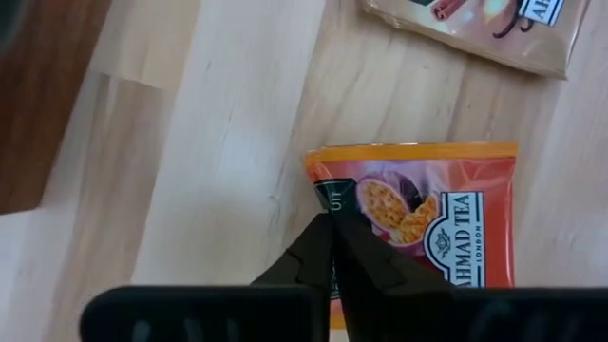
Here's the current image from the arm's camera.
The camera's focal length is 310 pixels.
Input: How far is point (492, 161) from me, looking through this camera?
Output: 9.0 cm
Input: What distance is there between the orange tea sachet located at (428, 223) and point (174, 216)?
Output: 8.1 cm
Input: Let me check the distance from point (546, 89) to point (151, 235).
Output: 13.4 cm
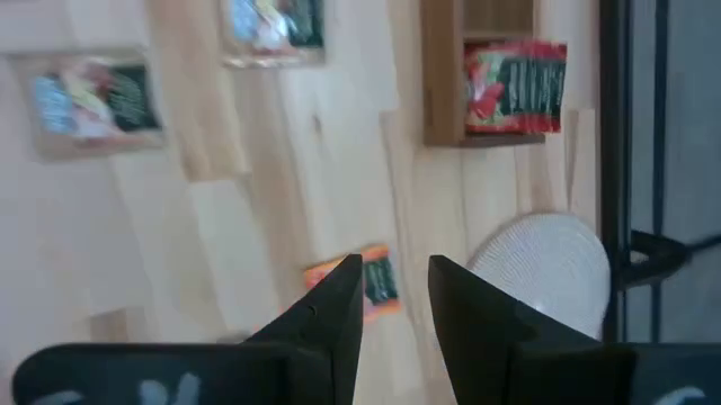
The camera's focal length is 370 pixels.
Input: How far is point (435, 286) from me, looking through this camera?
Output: 9.8 cm
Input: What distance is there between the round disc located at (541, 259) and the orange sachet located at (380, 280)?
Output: 17.8 cm
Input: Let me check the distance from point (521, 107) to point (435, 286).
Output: 23.2 cm
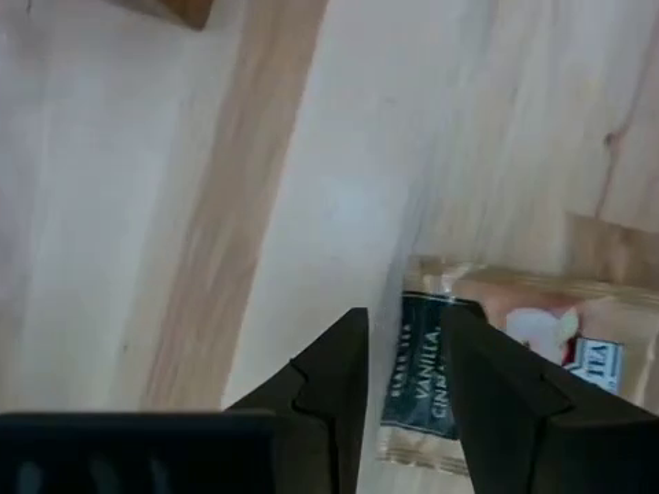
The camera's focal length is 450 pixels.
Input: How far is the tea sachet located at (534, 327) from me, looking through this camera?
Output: 12.5 cm
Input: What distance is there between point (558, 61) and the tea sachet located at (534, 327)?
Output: 7.9 cm
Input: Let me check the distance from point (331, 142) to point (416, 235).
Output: 4.1 cm
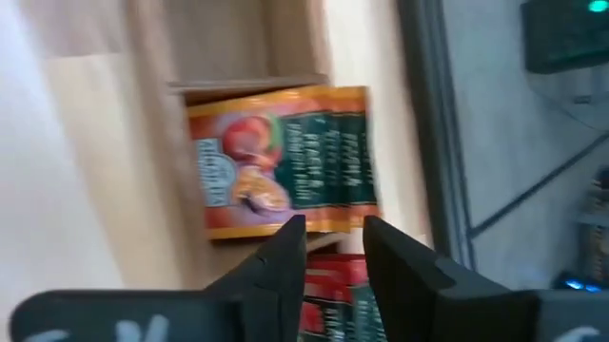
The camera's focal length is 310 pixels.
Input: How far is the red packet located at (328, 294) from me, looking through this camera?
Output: 13.1 cm
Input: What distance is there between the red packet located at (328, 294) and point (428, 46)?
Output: 20.2 cm
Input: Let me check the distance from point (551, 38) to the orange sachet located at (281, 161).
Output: 254.5 cm
